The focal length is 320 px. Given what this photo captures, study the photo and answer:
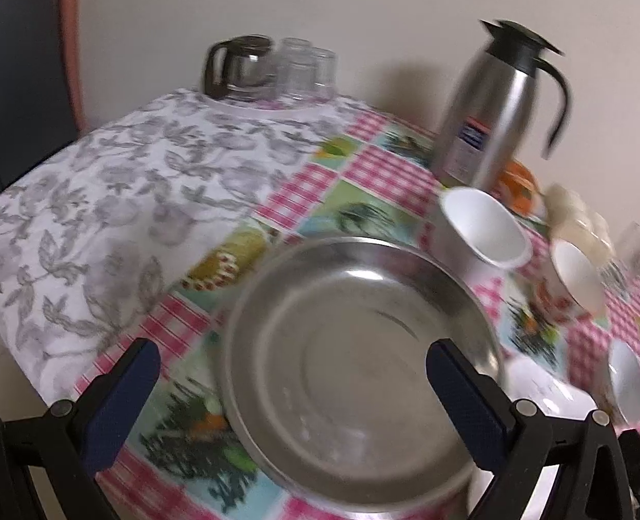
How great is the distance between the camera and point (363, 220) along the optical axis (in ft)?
1.16

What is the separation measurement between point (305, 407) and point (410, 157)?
0.41 metres

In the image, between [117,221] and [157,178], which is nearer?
[117,221]

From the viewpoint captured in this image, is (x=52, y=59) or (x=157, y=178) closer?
(x=157, y=178)

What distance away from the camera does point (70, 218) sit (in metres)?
0.27

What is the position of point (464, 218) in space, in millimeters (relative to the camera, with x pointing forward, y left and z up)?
(349, -175, 48)

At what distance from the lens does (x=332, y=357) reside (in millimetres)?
244

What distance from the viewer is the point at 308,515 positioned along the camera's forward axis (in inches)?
6.16

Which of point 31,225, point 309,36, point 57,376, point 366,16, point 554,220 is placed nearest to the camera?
point 57,376

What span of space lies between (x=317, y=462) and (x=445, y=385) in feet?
0.47

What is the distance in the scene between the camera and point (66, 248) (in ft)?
0.81

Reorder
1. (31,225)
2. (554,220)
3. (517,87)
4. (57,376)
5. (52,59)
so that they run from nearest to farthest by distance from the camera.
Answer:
(57,376) → (31,225) → (517,87) → (554,220) → (52,59)

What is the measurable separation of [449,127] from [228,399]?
43.2cm

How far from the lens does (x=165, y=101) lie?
469mm

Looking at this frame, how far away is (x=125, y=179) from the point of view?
32.4 centimetres

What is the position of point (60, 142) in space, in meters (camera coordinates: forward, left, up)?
(0.941, 1.105, 0.504)

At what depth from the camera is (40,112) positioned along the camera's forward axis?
2.501 feet

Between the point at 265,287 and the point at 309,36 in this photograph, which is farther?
the point at 309,36

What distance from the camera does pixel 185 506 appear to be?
14.3 centimetres

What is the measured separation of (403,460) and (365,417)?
0.05m

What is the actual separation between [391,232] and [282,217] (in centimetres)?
12.4

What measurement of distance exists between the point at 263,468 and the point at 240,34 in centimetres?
80.9

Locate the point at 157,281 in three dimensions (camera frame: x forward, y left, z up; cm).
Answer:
(25.2, 14.4, -2.0)
